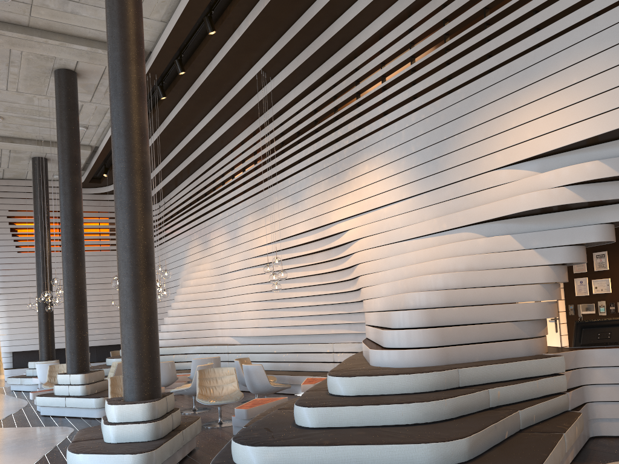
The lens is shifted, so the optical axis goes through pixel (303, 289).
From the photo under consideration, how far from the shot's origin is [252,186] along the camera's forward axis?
10.9 meters

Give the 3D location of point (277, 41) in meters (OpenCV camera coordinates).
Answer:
(-0.41, -3.88, 8.34)

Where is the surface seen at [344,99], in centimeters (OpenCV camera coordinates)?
(62, -289, 812)

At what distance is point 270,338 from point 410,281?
17.7 ft

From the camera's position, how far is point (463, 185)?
20.0ft

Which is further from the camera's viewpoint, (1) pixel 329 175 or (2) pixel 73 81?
(2) pixel 73 81

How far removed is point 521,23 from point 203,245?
939 centimetres

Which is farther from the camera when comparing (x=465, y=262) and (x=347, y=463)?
(x=465, y=262)

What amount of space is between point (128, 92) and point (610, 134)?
4.60 metres

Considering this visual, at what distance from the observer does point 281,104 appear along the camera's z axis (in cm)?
968

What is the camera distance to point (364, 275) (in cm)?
790

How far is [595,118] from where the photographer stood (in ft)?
15.6

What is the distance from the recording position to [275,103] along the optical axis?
9.90 metres

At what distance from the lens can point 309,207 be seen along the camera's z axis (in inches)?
352

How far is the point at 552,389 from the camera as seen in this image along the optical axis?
5001mm

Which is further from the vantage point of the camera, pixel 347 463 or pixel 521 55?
pixel 521 55

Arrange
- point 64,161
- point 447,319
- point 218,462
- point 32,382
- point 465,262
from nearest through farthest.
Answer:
point 218,462 → point 447,319 → point 465,262 → point 64,161 → point 32,382

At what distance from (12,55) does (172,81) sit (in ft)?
8.84

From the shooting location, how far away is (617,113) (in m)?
4.59

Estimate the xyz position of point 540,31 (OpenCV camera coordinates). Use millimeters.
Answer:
(2309, -2516, 5197)

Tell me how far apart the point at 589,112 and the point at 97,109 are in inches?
389

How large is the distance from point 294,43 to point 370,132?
6.43 feet

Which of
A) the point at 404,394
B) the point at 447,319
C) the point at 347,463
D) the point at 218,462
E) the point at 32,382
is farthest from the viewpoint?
the point at 32,382
